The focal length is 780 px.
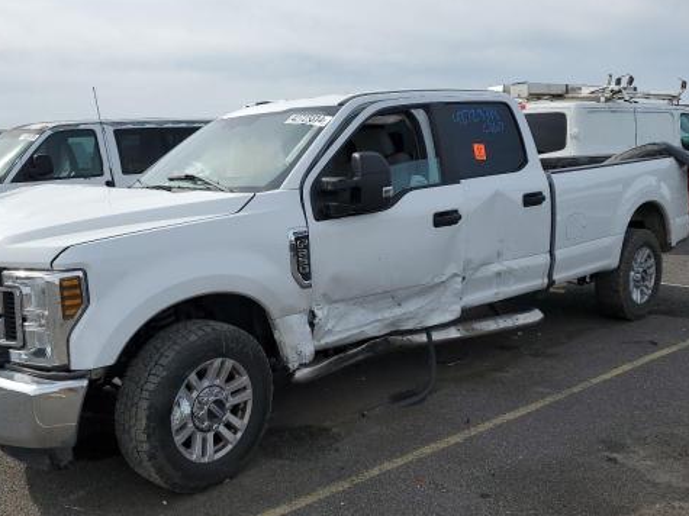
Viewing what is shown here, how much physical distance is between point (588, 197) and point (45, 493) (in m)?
4.60

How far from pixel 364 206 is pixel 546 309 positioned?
4.03 meters

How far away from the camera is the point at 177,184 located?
15.7 ft

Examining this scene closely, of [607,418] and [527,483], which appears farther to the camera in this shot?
[607,418]

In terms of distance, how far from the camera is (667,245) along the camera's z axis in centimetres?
759

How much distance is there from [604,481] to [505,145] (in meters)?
2.66

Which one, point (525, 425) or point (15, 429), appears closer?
point (15, 429)

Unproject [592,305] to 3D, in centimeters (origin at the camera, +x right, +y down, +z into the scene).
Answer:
(248, 47, 795)

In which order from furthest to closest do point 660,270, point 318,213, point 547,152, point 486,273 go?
point 547,152 > point 660,270 > point 486,273 > point 318,213

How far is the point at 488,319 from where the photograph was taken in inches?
223

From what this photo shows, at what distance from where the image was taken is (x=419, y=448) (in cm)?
450

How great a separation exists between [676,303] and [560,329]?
168 centimetres

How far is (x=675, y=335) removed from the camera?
679cm

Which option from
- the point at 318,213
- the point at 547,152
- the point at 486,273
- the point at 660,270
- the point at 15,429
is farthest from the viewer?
the point at 547,152

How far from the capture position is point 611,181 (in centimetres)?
673

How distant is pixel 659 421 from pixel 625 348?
165 cm

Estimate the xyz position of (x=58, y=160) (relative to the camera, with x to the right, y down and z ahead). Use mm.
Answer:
(-3359, -1152, 9056)

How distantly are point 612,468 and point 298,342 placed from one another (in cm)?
180

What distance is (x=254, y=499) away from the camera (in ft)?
12.8

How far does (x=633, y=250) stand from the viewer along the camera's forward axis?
7.01 m

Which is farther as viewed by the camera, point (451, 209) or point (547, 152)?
point (547, 152)

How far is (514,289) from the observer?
5.80m

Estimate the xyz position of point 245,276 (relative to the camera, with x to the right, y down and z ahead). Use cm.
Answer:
(-51, 9, 405)
